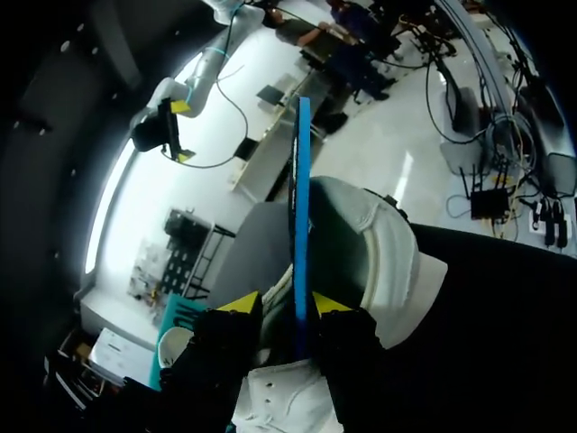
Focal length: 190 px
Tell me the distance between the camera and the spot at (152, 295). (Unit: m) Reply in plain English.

2.54 meters.

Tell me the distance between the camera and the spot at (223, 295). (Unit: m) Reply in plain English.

0.54 meters.

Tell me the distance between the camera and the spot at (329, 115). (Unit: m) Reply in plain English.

2.48 meters.

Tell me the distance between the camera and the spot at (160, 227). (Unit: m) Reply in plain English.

2.51 meters.

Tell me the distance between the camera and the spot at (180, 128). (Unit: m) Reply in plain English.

2.41 meters.

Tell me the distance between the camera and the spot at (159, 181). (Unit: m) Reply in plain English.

2.42 meters.

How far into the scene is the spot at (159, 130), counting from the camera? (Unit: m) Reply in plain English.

0.30 meters, roughly.

